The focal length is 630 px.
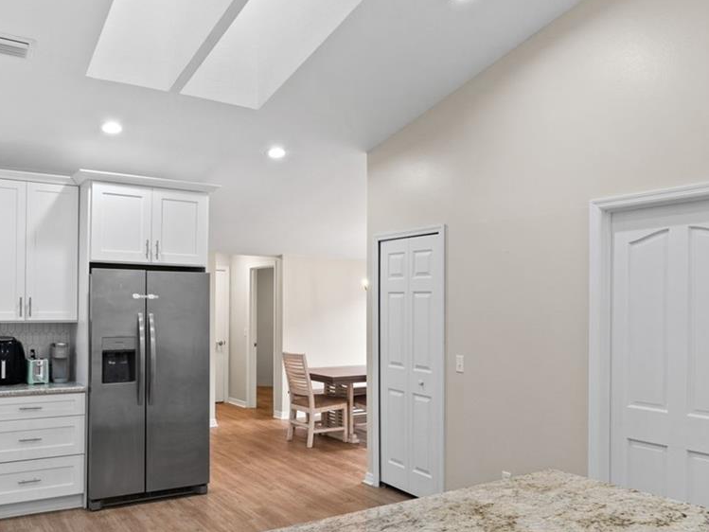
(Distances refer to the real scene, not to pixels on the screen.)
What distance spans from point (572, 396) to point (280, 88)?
2588 millimetres

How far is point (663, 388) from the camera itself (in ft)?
10.5

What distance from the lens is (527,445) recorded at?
12.3 feet

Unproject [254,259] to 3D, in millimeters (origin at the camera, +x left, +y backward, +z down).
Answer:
(1573, -9625, -66)

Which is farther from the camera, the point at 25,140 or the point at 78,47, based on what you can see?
the point at 25,140

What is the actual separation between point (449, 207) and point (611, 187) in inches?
47.5

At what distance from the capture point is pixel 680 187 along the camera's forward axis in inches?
123

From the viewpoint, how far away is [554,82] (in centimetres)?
374

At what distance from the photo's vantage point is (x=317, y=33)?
3756 millimetres

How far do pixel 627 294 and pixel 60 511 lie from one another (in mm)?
3846

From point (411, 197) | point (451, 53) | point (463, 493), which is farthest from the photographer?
point (411, 197)

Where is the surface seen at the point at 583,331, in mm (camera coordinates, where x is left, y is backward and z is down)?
(-1223, -3481, 369)

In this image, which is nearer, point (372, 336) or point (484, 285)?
point (484, 285)

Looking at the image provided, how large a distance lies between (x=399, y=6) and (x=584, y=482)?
2651 millimetres

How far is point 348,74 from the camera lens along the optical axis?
405cm

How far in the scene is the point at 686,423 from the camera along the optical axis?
311 centimetres

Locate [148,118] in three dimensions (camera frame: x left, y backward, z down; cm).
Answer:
(140, -424, -98)

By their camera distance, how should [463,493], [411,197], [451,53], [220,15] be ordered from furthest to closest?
1. [411,197]
2. [451,53]
3. [220,15]
4. [463,493]

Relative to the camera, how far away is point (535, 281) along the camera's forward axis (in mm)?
3763

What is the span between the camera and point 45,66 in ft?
11.5

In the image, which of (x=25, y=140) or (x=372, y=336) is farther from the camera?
(x=372, y=336)

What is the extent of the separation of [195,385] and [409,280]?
178 cm

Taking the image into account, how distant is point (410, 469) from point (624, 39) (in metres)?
3.08
